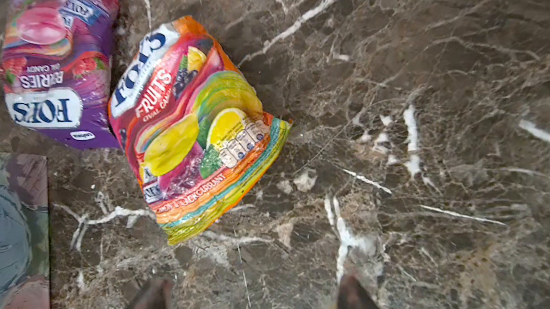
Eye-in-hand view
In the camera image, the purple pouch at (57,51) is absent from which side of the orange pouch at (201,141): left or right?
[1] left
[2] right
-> [2] right
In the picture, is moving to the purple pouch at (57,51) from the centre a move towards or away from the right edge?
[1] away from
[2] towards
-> [1] away from
